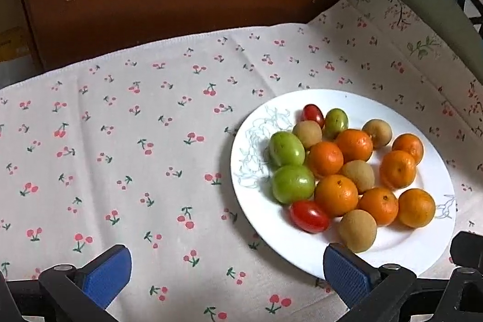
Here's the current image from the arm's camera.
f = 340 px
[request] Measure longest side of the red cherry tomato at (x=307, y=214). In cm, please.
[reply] 2.9
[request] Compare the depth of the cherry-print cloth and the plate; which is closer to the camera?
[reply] plate
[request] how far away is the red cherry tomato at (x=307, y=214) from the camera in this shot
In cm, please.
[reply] 23.5
